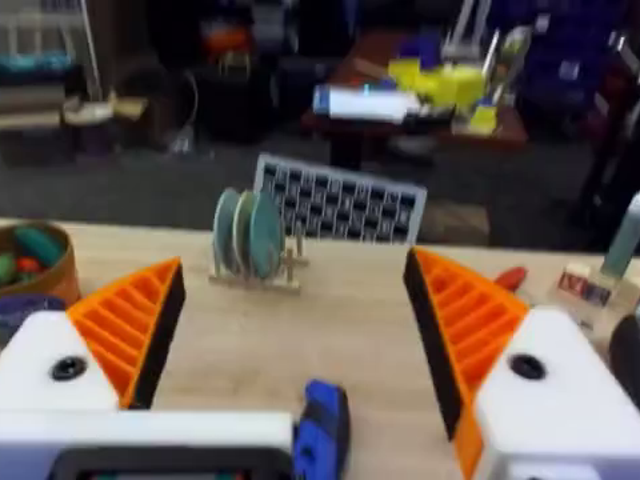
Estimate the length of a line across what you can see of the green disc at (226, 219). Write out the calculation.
Real size: about 10.9 cm
Opposite edges: (225, 267), (227, 188)
Size in pixels = sqrt((227 - 225)^2 + (267 - 188)^2) = 79 px
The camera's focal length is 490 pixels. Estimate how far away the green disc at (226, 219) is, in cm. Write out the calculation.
Depth = focal length * real size / size in pixels = 490 * 10.9 / 79 = 67.6 cm
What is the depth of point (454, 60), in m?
2.351
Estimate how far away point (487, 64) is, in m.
1.651
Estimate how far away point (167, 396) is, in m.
0.517
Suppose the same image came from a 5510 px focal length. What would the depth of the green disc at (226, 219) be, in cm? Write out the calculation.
Depth = focal length * real size / size in pixels = 5510 * 10.9 / 79 = 760.2 cm
